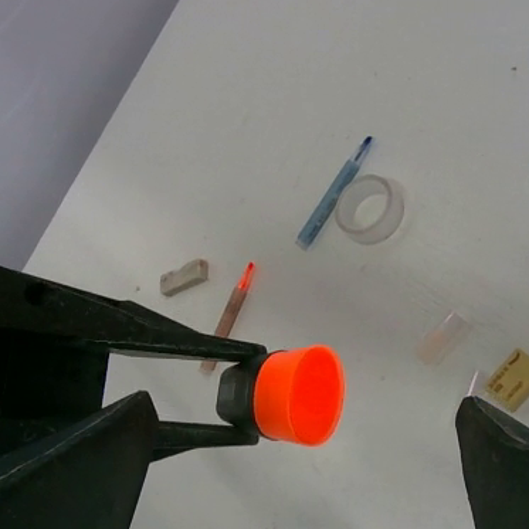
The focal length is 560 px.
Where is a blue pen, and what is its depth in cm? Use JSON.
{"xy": [321, 214], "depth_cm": 45.9}
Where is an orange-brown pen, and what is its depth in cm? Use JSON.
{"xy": [238, 294], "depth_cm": 49.0}
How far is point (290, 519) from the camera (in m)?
0.407
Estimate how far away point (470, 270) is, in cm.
37.9
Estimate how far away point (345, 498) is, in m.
0.387
